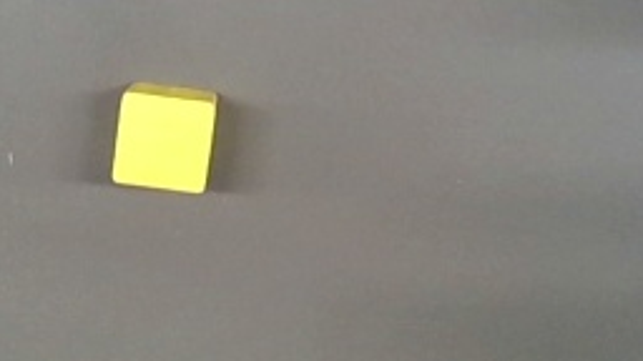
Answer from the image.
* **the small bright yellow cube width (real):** 4.9 cm
